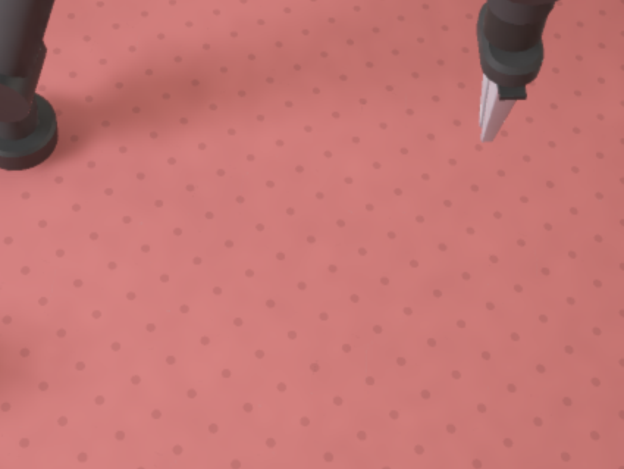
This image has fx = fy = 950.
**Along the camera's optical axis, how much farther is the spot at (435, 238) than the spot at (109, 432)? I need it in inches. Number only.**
6.1

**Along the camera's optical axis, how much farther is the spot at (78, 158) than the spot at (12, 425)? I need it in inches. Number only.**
5.7

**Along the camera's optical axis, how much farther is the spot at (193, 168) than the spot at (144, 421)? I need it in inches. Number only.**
5.4

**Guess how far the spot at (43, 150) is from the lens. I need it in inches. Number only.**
38.9

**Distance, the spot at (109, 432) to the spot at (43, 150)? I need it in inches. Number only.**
12.1

